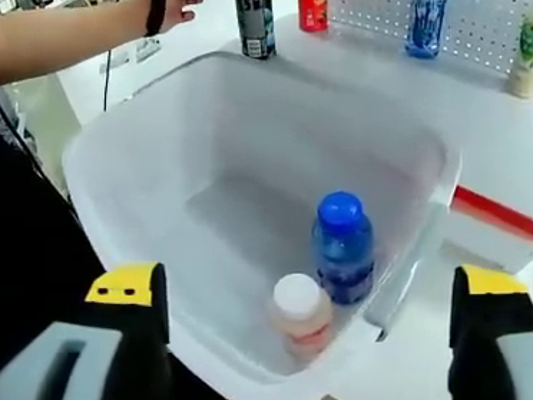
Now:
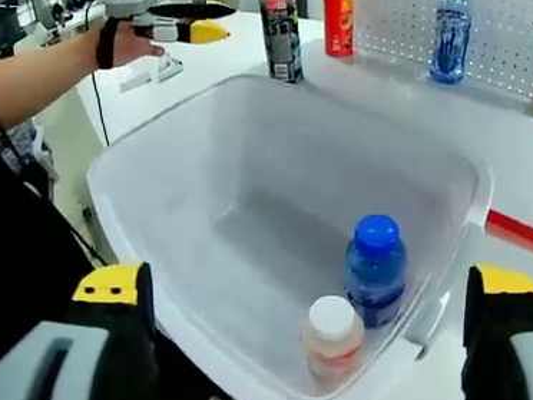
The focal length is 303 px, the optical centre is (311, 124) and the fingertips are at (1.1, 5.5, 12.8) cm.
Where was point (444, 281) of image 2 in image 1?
[409, 258]
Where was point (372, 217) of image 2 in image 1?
[336, 195]
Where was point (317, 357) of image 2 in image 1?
[288, 336]
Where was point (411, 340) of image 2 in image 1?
[370, 321]
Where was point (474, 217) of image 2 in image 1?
[441, 194]
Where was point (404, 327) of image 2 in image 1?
[365, 307]
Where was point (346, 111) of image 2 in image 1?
[314, 87]
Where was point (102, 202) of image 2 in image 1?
[76, 184]
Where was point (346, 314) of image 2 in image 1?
[310, 293]
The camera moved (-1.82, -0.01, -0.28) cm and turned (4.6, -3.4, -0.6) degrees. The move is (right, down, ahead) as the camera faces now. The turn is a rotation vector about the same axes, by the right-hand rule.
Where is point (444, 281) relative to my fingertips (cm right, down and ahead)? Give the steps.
Same point in image 1: (409, 258)
Lens distortion: too large to triangulate
Depth by eye ≈ 17.4 cm
Right of the camera ≈ 9.2 cm
Down from the camera ≈ 10.9 cm
From the fingertips = (right, down, depth) − fingertips = (9.2, 10.9, 17.4) − (1.1, 5.5, 12.8) = (8.1, 5.4, 4.6) cm
Between the fingers? no
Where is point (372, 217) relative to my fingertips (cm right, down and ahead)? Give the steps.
Same point in image 1: (336, 195)
Lens distortion: too large to triangulate
Depth by eye ≈ 26.2 cm
Right of the camera ≈ 5.5 cm
Down from the camera ≈ 8.5 cm
From the fingertips = (right, down, depth) − fingertips = (5.5, 8.5, 26.2) − (1.1, 5.5, 12.8) = (4.4, 3.0, 13.4) cm
Between the fingers? no
